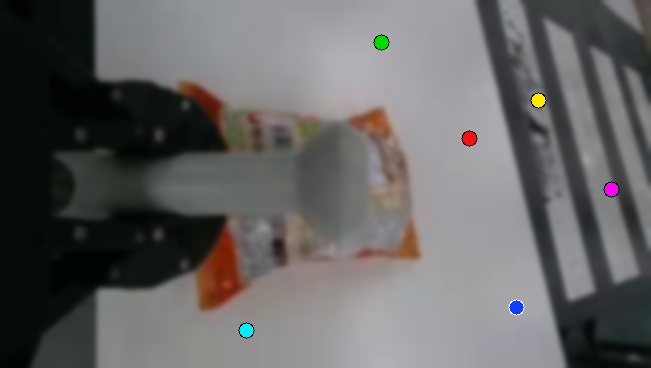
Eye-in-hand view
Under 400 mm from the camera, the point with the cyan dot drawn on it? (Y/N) Y
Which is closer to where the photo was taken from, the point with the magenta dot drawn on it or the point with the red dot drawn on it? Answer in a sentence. Closer: the point with the red dot drawn on it
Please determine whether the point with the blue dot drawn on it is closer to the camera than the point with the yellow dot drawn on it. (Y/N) Y
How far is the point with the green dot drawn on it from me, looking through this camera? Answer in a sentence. I'd estimate 460 mm.
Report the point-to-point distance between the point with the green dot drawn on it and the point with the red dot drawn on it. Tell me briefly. About 199 mm, straight-line.
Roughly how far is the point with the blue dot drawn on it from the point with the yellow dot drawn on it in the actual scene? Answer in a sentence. My estimate is 2470 mm.
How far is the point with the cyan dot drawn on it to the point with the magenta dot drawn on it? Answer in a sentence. It's about 3557 mm.
